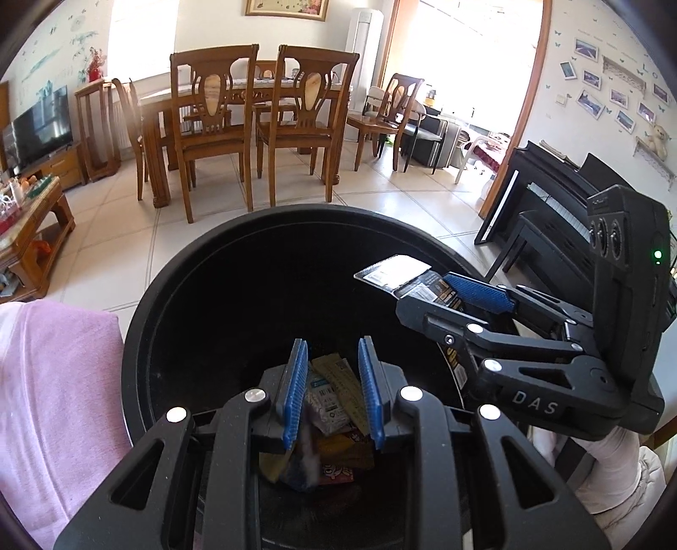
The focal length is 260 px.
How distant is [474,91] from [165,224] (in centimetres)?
409.5

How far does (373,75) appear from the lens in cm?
248.4

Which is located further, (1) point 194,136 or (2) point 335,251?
(1) point 194,136

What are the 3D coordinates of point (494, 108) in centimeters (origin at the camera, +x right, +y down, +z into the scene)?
(236.0, -252.5, 261.9)

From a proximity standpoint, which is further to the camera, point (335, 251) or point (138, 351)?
point (335, 251)

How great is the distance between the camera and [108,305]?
35.22 inches

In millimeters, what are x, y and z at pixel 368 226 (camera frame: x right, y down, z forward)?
(34, -53, 244)

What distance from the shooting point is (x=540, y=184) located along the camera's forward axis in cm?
98.7

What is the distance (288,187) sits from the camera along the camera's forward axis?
1.79 meters

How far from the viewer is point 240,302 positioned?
223mm

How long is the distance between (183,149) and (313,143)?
30.46 inches

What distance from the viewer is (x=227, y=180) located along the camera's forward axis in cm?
178.0

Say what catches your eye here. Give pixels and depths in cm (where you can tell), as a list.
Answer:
- pink-covered sofa (55, 393)
- black piano (550, 203): 119.5 cm
- card (397, 275): 17.8 cm
- round black trash bin (177, 296): 16.0 cm

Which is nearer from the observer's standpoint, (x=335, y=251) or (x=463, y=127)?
(x=335, y=251)

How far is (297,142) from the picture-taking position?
1393 mm

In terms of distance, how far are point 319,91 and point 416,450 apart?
1.54 meters

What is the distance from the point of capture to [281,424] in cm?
7.0

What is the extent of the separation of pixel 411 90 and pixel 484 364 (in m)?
2.60
